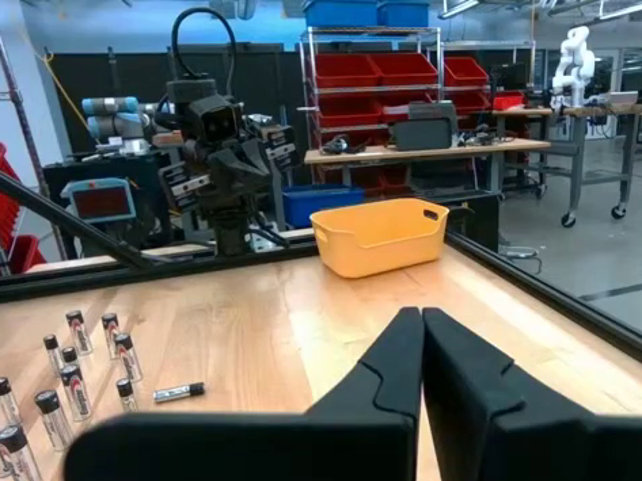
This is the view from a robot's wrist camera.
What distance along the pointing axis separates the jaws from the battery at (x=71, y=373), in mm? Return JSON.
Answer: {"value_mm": 208}
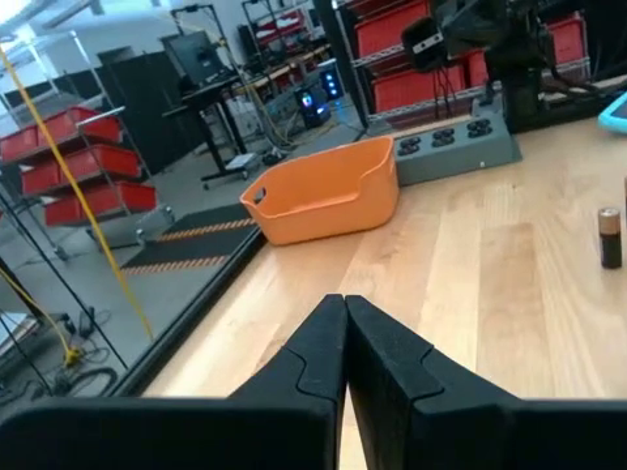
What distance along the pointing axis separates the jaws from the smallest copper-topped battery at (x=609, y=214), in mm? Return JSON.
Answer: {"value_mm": 203}
